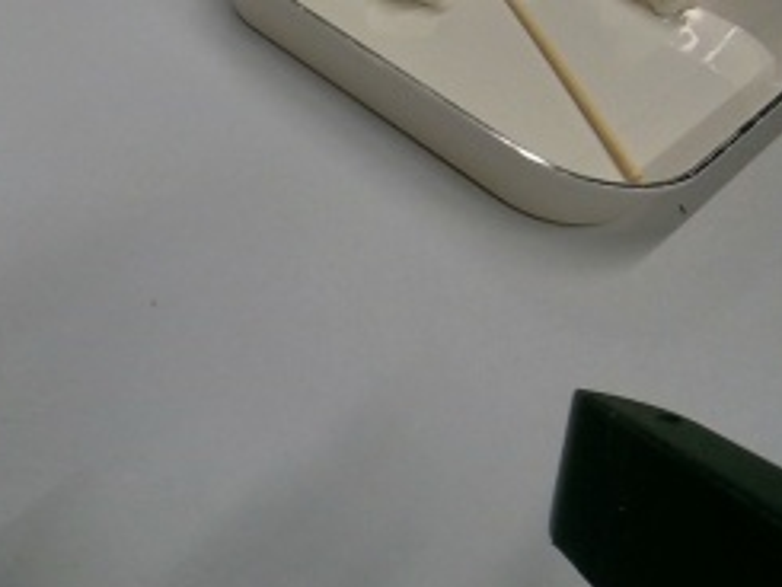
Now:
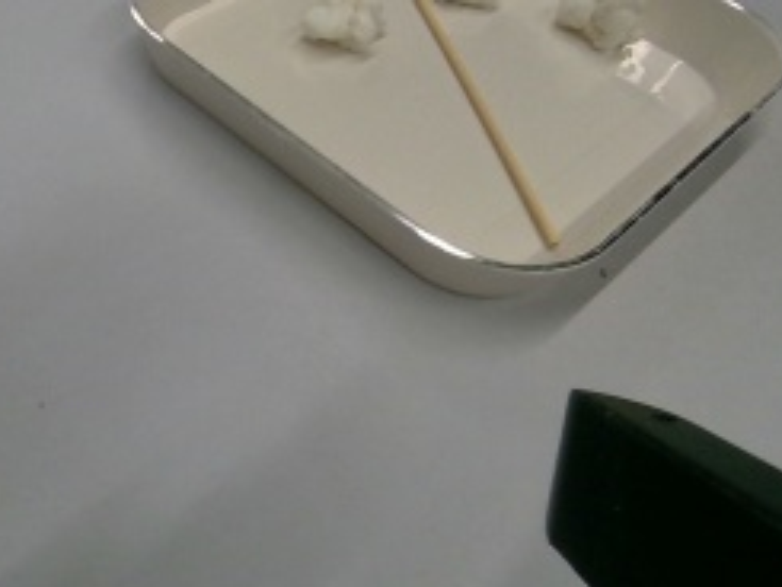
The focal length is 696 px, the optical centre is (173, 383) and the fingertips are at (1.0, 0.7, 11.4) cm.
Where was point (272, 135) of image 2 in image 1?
[368, 63]
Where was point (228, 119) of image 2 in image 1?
[317, 55]
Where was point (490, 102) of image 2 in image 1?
[560, 56]
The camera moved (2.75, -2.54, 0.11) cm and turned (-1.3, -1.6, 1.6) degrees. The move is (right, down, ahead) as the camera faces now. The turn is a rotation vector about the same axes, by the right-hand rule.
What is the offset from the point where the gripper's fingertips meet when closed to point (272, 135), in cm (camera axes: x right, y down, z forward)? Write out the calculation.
Match in image 1: (368, 63)
Lens distortion: small
With the camera's turn undone = (368, 63) rotated by (1.3, 1.6, -1.6) degrees = (382, 35)
Disparity in x = 382 - 272 = 110 px
Pixels from centre = 382 - 173 = 209 px
Depth = (focal length * move right - pixels from centre * move ahead) / disparity = (696 * 2.75 - 209 * 0.11) / 110 = (1914 - 22.99) / 110 = 1891.01 / 110 = 17.2 cm
Right of the camera = (x - centre x) * depth / focal length = (272 - 173) * 17.2 / 696 = 2.4 cm
Down from the camera = (y - centre y) * depth / focal length = (135 - 383) * 17.2 / 696 = -6.1 cm
From the fingertips = (right, down, depth) - fingertips = (2.4, -6.1, 17.2) - (1.0, 0.7, 11.4) = (1.4, -6.8, 5.8) cm
Between the fingers? no
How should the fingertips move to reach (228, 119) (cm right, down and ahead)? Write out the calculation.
Match in image 1: (317, 55)
Lens distortion: small
With the camera's turn undone = (317, 55) rotated by (1.3, 1.6, -1.6) degrees = (329, 29)
Disparity in x = 329 - 228 = 101 px
Pixels from centre = 329 - 173 = 156 px
Depth = (focal length * move right - pixels from centre * move ahead) / disparity = (696 * 2.75 - 156 * 0.11) / 101 = (1914 - 17.16) / 101 = 1896.84 / 101 = 18.8 cm
Right of the camera = (x - centre x) * depth / focal length = (228 - 173) * 18.8 / 696 = 1.5 cm
Down from the camera = (y - centre y) * depth / focal length = (119 - 383) * 18.8 / 696 = -7.1 cm
From the fingertips = (right, down, depth) - fingertips = (1.5, -7.1, 18.8) - (1.0, 0.7, 11.4) = (0.5, -7.8, 7.4) cm
Between the fingers? no
